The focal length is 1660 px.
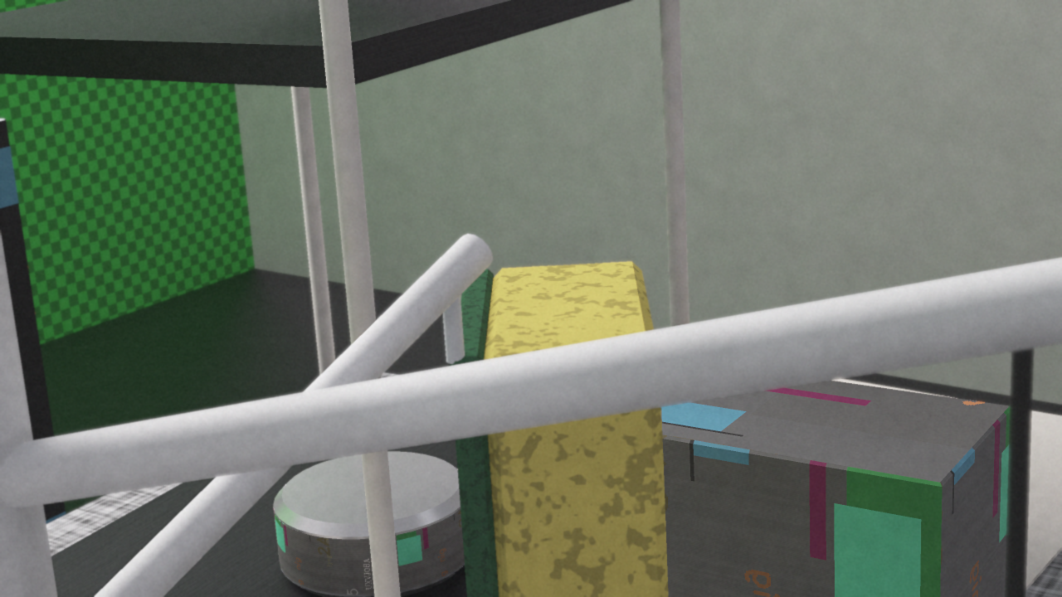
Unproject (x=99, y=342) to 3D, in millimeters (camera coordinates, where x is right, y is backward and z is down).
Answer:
(-992, -3807, 102)

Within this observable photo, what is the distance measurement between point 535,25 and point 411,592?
0.781 feet

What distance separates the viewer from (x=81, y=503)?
2920 mm

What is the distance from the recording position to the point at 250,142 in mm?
4224

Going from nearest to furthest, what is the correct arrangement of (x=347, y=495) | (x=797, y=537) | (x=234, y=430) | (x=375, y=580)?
1. (x=234, y=430)
2. (x=797, y=537)
3. (x=375, y=580)
4. (x=347, y=495)

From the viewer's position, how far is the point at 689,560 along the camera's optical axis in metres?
0.47

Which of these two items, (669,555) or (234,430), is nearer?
(234,430)

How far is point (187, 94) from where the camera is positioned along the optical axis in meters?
4.08

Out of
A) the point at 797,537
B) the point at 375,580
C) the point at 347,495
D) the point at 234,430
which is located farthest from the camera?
the point at 347,495

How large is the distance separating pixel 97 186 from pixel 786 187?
5.355 ft

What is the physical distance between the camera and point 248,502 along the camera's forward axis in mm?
261

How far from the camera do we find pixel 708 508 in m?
0.46

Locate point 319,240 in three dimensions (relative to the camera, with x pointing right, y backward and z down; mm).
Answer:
(-114, -890, -31)

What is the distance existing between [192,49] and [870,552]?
28.8 cm

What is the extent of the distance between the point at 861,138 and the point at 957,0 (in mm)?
329

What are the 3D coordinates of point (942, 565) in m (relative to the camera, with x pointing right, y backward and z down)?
(0.106, -0.427, 0.069)

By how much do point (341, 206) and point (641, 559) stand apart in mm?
266

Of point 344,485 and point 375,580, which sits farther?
point 344,485

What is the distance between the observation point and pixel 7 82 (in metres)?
3.66

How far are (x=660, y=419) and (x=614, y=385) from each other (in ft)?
0.40

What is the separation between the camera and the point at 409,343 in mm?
286

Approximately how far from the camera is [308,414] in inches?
7.86
